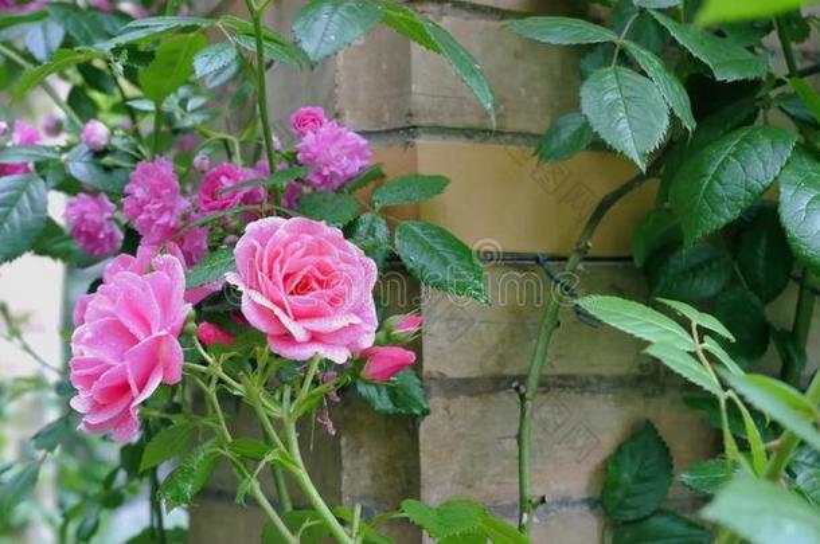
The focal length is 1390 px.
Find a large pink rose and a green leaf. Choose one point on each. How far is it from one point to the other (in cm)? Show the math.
Large pink rose: at (128, 345), depth ≈ 65.1 cm
Green leaf: at (727, 177), depth ≈ 75.0 cm
Difference in the image plane ≈ 31.5 cm
Depth difference = 75.0 - 65.1 = 9.9 cm
Straight-line distance = √(difference in the image plane² + depth difference²) = √(31.5² + 9.9²) = 33.0 cm
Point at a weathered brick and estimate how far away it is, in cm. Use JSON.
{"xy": [557, 441], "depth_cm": 85.5}
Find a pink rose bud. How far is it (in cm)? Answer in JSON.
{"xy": [386, 361], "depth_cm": 70.1}
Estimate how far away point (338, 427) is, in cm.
83.4
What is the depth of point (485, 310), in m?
0.840
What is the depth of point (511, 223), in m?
0.851
